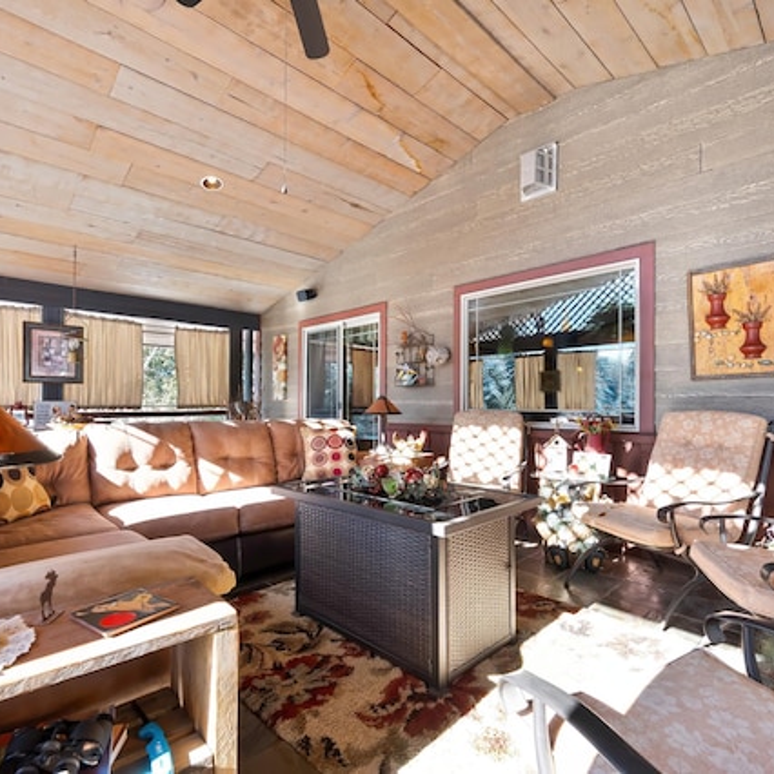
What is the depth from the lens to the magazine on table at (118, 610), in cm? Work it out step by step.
Opposite edges: (71, 615), (178, 605)
Real span across the view ≈ 25.8 cm
Span in the image = √((178 − 71)² + (615 − 605)²) = 107 px
Focal length ≈ 480 px
Depth = focal length × real span ÷ span in the image = 480 × 25.8 ÷ 107 = 115.7 cm
